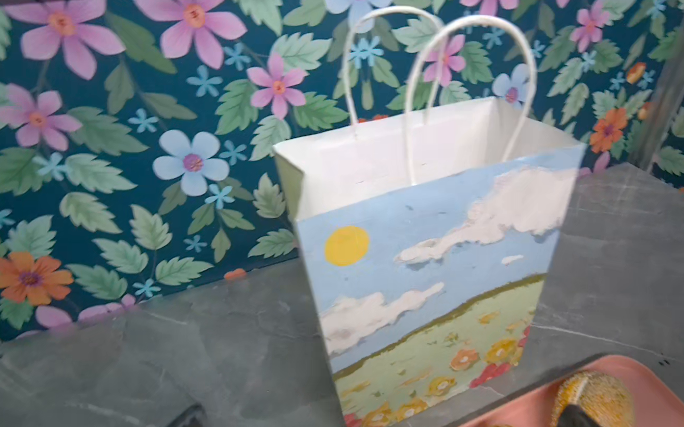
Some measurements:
the surface at (84, 114) distance from lens:
44.5 centimeters
distance camera to the surface at (478, 41):
50.8 centimeters
the surface at (84, 114) distance from the surface at (383, 66):
36.6 centimeters
point-to-point distance the surface at (58, 91)–the surface at (681, 255):
84.7 centimeters
